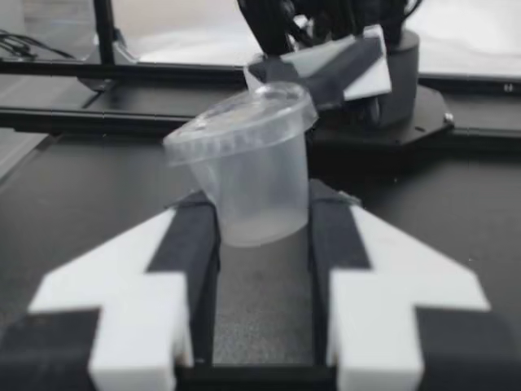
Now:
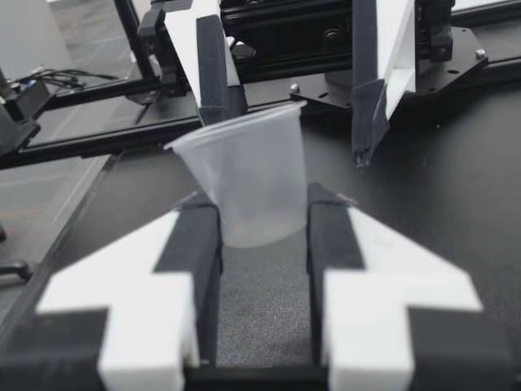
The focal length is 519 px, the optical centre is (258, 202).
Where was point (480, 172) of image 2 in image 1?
[433, 234]
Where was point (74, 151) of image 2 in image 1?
[10, 121]
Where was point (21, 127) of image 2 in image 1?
out of view
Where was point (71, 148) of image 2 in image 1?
[5, 118]
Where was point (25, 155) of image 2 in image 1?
out of view
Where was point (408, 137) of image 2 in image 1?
[365, 183]
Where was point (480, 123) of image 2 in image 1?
[438, 185]
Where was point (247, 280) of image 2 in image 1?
hidden
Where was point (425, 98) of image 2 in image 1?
[389, 149]
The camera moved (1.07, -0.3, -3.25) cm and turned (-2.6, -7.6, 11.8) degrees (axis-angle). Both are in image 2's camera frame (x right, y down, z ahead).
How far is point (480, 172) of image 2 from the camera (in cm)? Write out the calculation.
Same point in image 1: (433, 234)
Lens distortion: small
Corrected for the turn = (433, 234) rotated by (2.6, 7.6, -11.8) degrees = (514, 166)
Parallax in x = 514 - 480 = 34 px
Pixels from centre = 514 - 258 = 256 px
Depth = (focal length * move right - pixels from centre * move ahead) / parallax = (519 * 1.07 - 256 * (-3.25)) / 34 = (555.33 - (-832)) / 34 = 1387.33 / 34 = 40.8 cm
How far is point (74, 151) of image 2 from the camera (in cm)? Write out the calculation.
Same point in image 1: (10, 121)
Lens distortion: small
Corrected for the turn = (10, 121) rotated by (2.6, 7.6, -11.8) degrees = (76, 145)
Parallax in y = 145 - 151 = -6 px, too small to triangulate
Depth ≈ 66.3 cm
